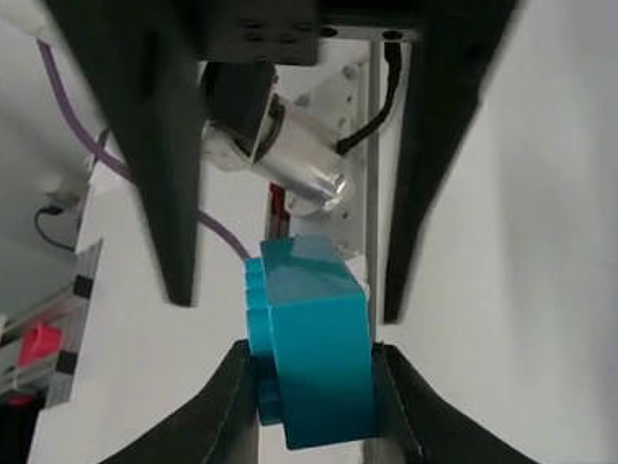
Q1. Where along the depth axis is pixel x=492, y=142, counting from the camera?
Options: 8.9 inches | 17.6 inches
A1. 17.6 inches

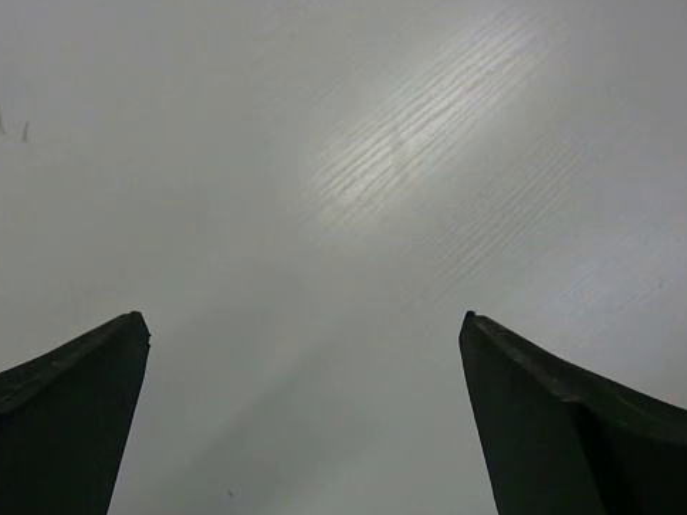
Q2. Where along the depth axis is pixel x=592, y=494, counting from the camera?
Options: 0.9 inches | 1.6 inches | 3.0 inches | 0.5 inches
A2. 3.0 inches

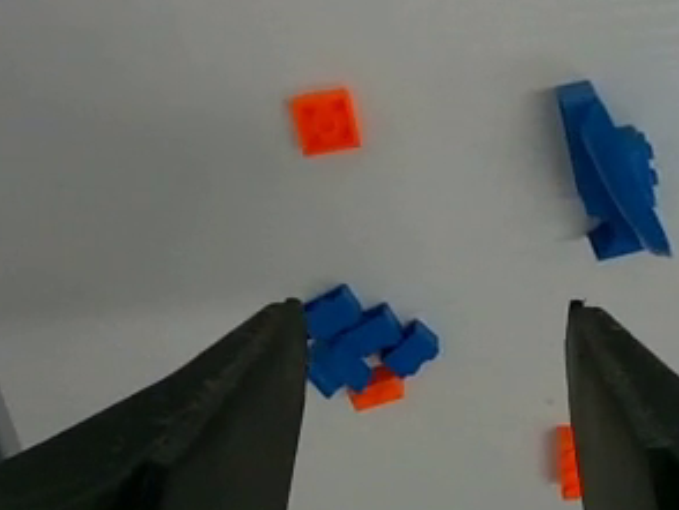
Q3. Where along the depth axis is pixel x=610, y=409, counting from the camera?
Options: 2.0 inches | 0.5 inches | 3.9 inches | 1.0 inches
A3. 3.9 inches

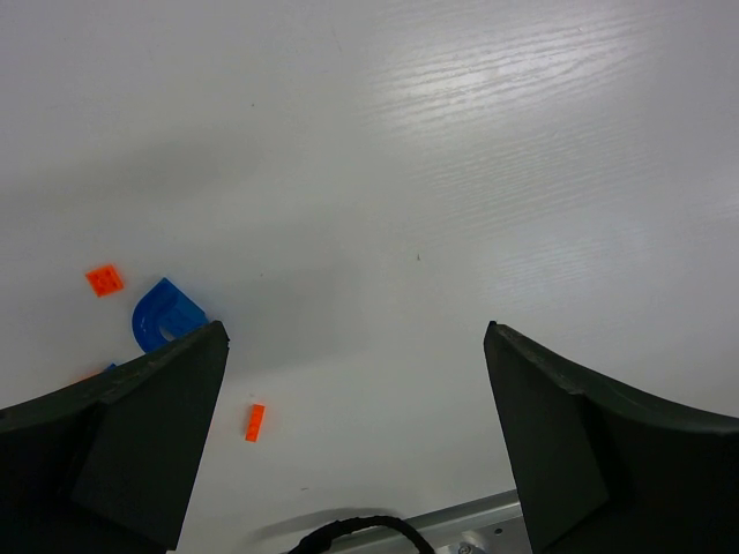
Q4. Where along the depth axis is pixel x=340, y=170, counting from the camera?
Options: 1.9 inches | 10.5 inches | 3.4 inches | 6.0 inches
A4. 10.5 inches

